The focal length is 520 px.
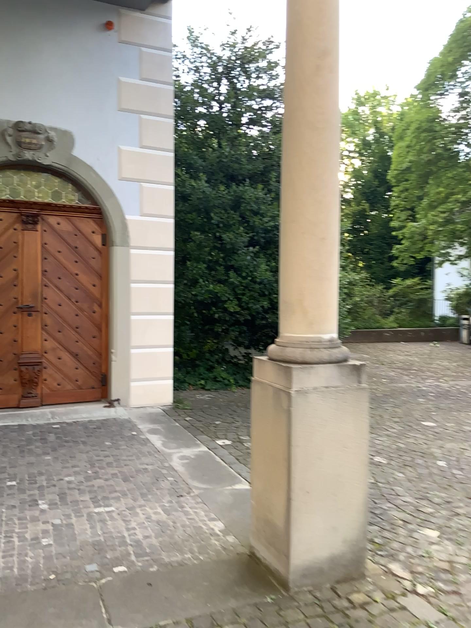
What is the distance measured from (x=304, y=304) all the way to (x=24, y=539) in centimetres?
190

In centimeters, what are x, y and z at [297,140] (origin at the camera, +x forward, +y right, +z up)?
(242, 29, 78)

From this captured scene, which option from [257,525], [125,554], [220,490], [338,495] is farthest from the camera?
[220,490]

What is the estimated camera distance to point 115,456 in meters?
4.11

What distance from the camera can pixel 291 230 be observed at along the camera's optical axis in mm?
2373

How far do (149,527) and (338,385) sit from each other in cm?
144

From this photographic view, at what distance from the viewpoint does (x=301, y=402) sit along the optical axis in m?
2.29

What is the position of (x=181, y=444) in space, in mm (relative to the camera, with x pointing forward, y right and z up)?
(4527, -459, -1188)

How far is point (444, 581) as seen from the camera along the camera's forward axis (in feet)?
8.00

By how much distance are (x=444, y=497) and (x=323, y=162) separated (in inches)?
97.9

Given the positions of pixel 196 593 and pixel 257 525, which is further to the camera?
pixel 257 525

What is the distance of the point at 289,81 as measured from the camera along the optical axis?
8.13 feet

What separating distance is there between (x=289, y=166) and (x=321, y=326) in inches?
29.9

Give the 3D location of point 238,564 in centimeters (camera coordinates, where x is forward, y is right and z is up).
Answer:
(253, 2, -125)

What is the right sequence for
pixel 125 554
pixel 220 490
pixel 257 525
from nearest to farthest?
pixel 125 554 → pixel 257 525 → pixel 220 490

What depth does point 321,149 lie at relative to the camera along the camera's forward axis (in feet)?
7.60

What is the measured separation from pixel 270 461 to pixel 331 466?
0.37 meters

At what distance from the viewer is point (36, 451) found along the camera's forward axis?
417 cm

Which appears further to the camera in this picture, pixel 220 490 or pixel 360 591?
pixel 220 490

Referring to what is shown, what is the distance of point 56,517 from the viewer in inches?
118

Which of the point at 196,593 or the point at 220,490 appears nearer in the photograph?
the point at 196,593

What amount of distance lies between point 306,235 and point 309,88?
680 mm

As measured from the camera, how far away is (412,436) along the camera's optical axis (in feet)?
15.8
